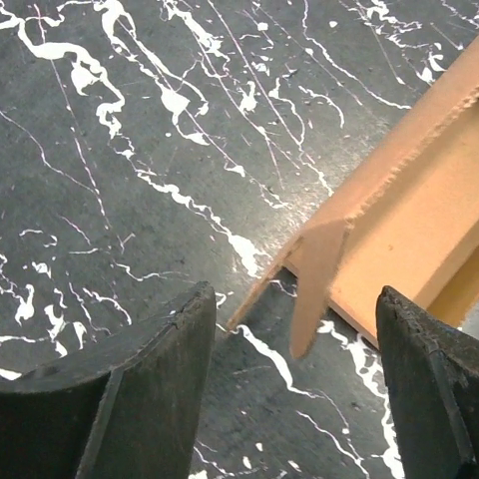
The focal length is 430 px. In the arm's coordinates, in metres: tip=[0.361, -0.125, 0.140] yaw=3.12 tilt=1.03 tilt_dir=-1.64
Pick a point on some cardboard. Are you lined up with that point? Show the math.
Cardboard: at (419, 229)
Spot straight below the gripper: (281, 301)
Error right in the picture ≈ 0.091 m
Error up in the picture ≈ 0.048 m
Picture right, in the arm's axes = (cos(yaw), sin(yaw)) = (cos(3.12), sin(3.12)) = (-1.000, 0.022)
Picture up, in the arm's axes = (-sin(yaw), cos(yaw)) = (-0.022, -1.000)
Move = error right × picture right + error up × picture up = 0.091 × (-1.000, 0.022) + 0.048 × (-0.022, -1.000) = (-0.092, -0.046) m
Goal = tip + move = (0.361, -0.125) + (-0.092, -0.046) = (0.269, -0.171) m
Length of the move = √((-0.092)² + (-0.046)²) = 0.103 m
Lined up (within 0.02 m)? 0.103 ≥ 0.02, so no
